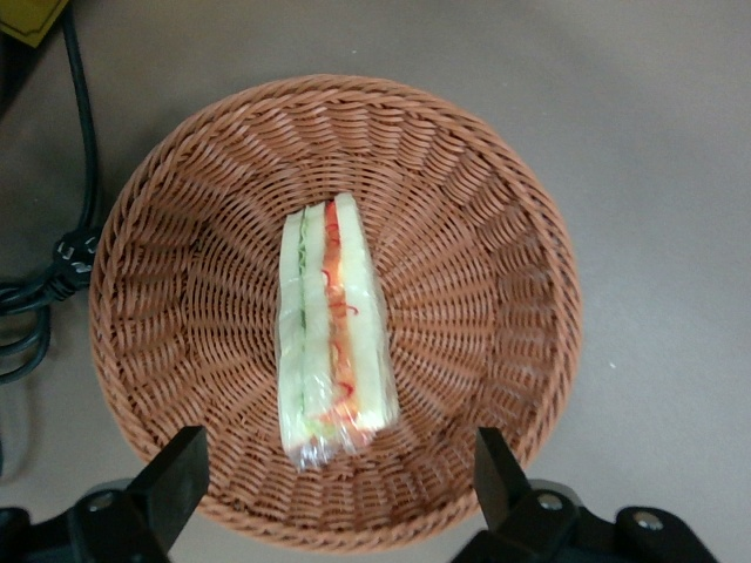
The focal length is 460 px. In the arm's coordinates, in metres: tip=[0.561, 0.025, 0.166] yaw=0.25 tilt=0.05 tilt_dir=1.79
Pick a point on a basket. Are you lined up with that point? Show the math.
Basket: pixel (467, 239)
Where the gripper would land: (351, 392)
Gap right in the picture: about 0.073 m
Gap up in the picture: about 0.066 m
Picture right, in the arm's axes = (cos(yaw), sin(yaw)) = (cos(0.25), sin(0.25)) = (0.969, 0.247)
Picture up, in the arm's axes = (-sin(yaw), cos(yaw)) = (-0.247, 0.969)
Move = gap right * picture right + gap up * picture up = 0.073 * (0.969, 0.247) + 0.066 * (-0.247, 0.969) = (0.054, 0.082) m
Target = tip + move = (0.561, 0.025) + (0.054, 0.082) = (0.615, 0.107) m
Distance to move = sqrt(0.054^2 + 0.082^2) = 0.098 m
Lined up (within 0.02 m)? 0.098 >= 0.02, so no
